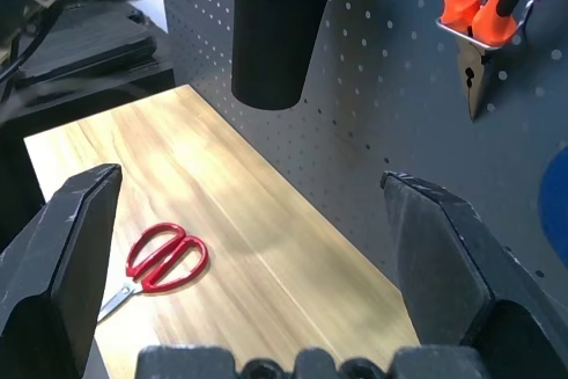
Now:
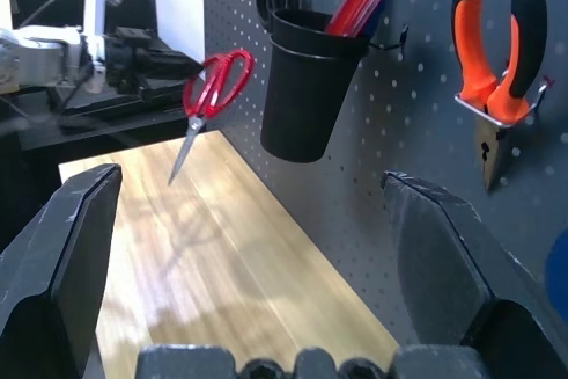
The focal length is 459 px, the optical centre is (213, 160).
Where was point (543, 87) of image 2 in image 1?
[530, 1]
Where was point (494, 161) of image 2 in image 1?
[479, 87]
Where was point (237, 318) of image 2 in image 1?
[227, 275]
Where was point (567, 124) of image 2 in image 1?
[557, 40]
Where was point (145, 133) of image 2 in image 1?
[111, 96]
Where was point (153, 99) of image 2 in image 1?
[116, 58]
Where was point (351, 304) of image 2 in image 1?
[340, 247]
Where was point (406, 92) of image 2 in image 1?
[381, 22]
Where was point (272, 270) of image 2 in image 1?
[257, 222]
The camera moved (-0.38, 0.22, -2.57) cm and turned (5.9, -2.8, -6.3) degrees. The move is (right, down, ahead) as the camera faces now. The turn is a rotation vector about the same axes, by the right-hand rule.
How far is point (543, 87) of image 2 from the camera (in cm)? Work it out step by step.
Same point in image 1: (530, 1)
Lens distortion: too large to triangulate
Estimated depth ≈ 27.9 cm
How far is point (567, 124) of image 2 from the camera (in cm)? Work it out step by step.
Same point in image 1: (557, 40)
Lens distortion: too large to triangulate
Estimated depth ≈ 27.1 cm
